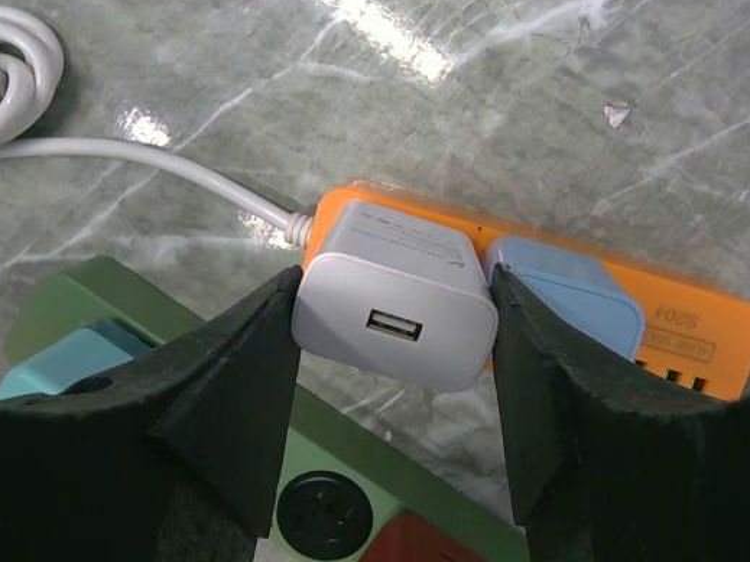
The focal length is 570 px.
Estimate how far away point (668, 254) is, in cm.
22.0
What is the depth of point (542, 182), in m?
0.220
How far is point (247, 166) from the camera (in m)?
0.227
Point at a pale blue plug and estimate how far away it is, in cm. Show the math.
Pixel: (571, 302)
Opposite edges: (510, 237), (642, 337)
Size in the image = sqrt((642 - 510)^2 + (337 - 237)^2) = 166 px
True size: about 4.7 cm
Distance from the camera = focal length * true size / size in the image = 570 * 4.7 / 166 = 16.1 cm
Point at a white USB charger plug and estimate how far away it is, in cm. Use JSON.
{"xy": [393, 317], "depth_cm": 13.2}
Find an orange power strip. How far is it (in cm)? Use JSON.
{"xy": [694, 324], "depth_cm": 19.2}
